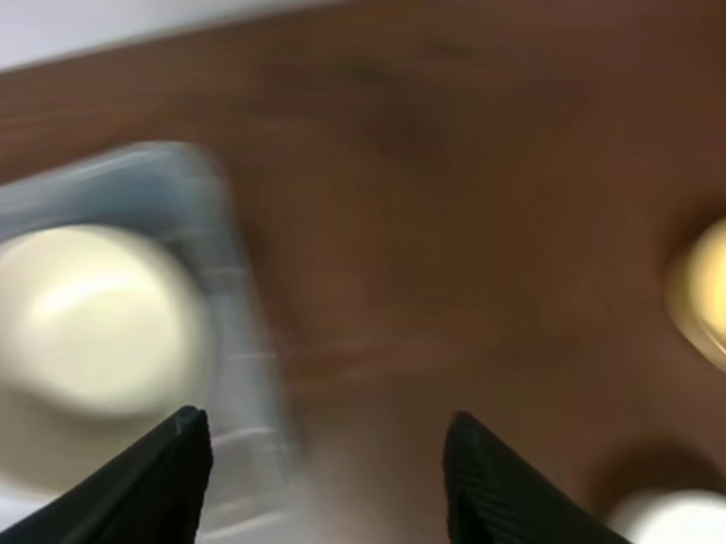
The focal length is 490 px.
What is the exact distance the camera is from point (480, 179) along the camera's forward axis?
0.44 m

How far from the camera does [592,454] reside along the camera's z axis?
1.342 ft

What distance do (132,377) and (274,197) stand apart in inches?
7.30

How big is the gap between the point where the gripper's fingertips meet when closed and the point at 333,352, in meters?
0.31

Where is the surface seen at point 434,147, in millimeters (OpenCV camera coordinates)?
(62, -110, 440)

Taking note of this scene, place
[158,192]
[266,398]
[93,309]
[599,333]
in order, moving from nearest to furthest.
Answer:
[158,192], [93,309], [266,398], [599,333]

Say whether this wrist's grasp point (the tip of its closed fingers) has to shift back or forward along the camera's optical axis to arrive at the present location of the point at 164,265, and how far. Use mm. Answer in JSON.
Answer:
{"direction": "forward", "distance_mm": 222}

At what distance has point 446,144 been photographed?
1.449ft

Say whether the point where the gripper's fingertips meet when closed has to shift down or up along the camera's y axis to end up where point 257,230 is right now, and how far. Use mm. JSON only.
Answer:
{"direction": "up", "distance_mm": 70}

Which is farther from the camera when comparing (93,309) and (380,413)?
(380,413)

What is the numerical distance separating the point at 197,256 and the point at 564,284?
0.31 meters

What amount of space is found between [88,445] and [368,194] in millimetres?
291

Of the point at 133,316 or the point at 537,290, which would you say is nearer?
the point at 133,316

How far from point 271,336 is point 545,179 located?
0.898 feet

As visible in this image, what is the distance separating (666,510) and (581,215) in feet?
0.79

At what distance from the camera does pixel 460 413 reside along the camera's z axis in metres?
0.41

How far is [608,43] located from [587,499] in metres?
0.40

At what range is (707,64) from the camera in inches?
18.74

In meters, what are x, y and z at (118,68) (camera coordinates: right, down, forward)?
(-0.223, -0.186, 0.427)

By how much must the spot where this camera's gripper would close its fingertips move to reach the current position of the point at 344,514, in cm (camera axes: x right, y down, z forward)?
(-0.7, 15.6, 29.0)

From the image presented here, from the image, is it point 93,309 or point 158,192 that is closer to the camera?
point 158,192

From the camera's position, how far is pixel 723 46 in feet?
1.58

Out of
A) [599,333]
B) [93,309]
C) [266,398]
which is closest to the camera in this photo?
[93,309]

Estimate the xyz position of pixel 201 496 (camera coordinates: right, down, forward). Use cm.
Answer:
(-3.2, 4.5, 9.5)

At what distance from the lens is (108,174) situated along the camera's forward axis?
285 mm

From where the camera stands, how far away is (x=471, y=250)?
427 mm

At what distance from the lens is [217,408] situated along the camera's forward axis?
0.39 m
